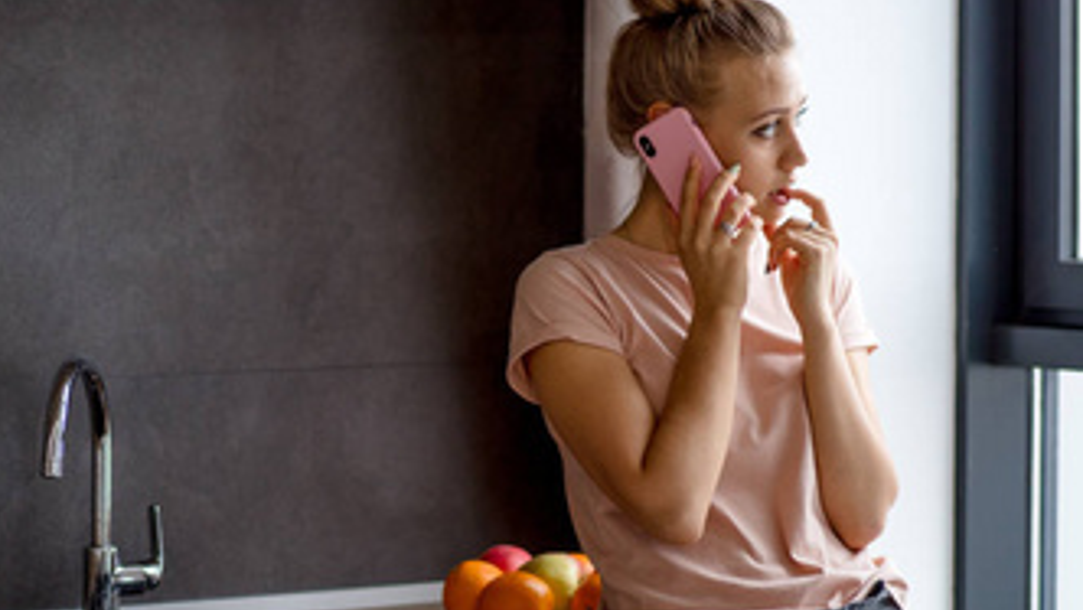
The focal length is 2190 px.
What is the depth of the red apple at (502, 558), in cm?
266.8
